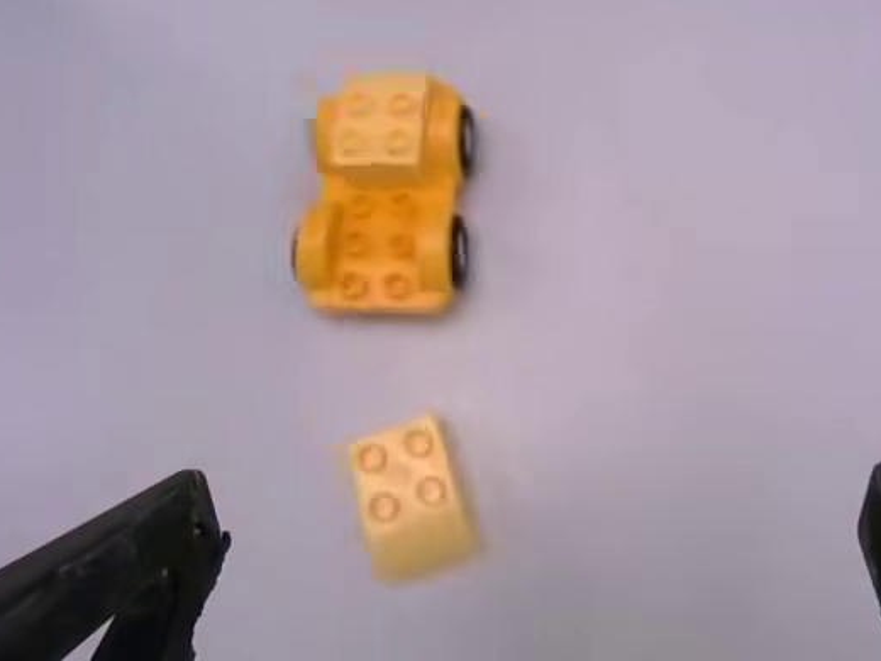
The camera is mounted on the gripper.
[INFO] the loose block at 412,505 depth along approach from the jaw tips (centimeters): 9.0
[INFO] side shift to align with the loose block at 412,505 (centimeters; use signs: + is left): 4.1
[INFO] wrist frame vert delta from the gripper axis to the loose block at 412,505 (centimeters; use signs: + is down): 9.4
